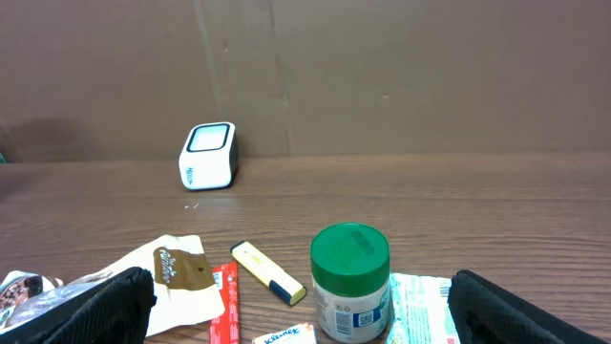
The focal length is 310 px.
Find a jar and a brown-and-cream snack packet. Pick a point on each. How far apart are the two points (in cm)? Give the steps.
Jar: at (348, 248), depth ≈ 25.1 cm
Brown-and-cream snack packet: at (173, 257), depth ≈ 35.3 cm
Difference in the image plane ≈ 18.9 cm
Depth difference = 35.3 − 25.1 = 10.2 cm
Straight-line distance = √(difference in the image plane² + depth difference²) = √(18.9² + 10.2²) = 21.5 cm
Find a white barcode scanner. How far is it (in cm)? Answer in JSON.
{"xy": [208, 156], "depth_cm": 53.2}
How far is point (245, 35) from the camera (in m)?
0.569
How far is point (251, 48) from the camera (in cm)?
57.8
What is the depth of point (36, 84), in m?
0.713
